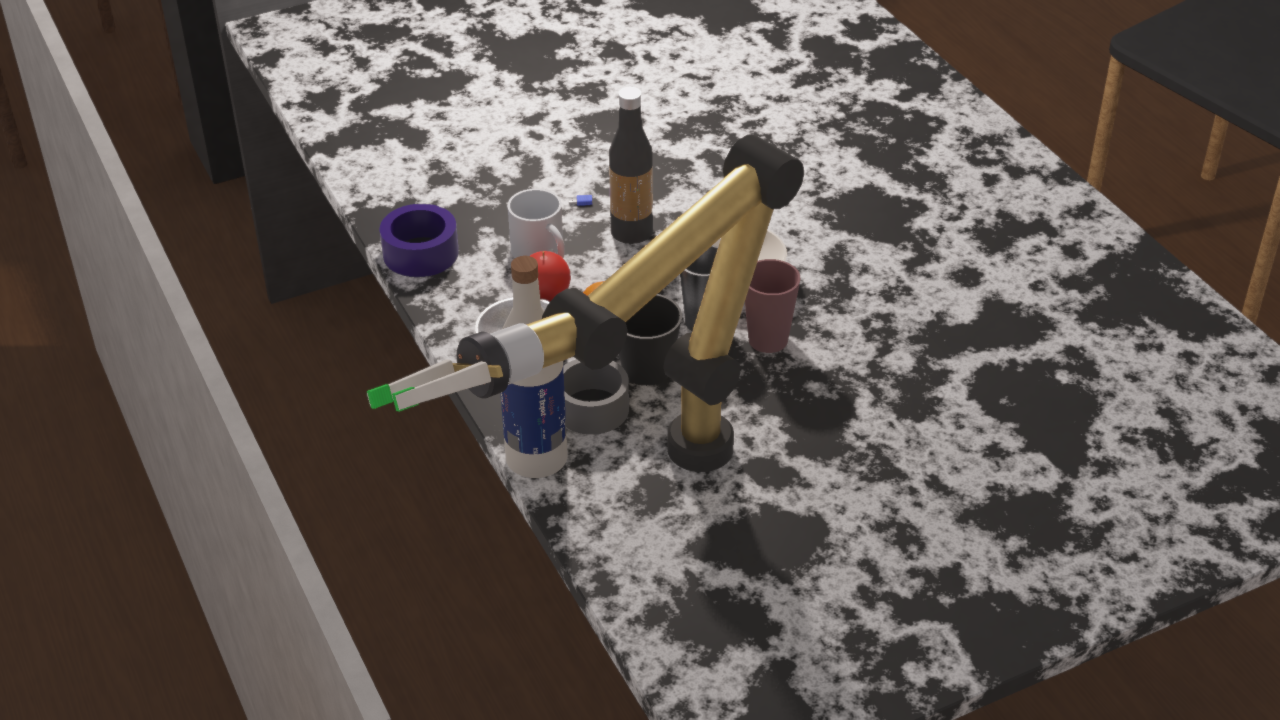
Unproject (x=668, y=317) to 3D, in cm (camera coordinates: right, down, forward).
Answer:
(3.7, -5.5, 230.3)

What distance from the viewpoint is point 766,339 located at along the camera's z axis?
7.650ft

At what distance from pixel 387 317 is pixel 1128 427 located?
1.56 m

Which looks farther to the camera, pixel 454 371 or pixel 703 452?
pixel 703 452

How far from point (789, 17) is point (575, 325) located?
4.238 ft

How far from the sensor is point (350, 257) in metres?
3.40

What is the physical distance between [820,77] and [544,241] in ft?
2.07

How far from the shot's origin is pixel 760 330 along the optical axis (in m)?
2.32

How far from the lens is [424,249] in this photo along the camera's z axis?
244.5 centimetres

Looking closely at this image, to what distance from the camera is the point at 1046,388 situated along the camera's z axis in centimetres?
229.4

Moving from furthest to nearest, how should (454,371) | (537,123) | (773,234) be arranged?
(537,123), (773,234), (454,371)

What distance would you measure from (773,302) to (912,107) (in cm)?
64.4

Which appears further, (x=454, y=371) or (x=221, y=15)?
(x=221, y=15)

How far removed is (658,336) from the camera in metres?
2.24

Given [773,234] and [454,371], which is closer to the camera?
[454,371]

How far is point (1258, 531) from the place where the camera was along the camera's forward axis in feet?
6.91

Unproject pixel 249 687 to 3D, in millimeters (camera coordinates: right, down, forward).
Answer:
(-533, 447, 2450)

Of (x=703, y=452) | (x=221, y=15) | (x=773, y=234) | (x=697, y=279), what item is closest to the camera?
(x=703, y=452)

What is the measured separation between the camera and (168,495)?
2742 mm

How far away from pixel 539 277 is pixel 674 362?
0.35 meters

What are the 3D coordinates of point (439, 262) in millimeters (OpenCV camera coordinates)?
(-276, -134, 2470)

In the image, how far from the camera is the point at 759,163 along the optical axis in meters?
1.98

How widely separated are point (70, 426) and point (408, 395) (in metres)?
1.60
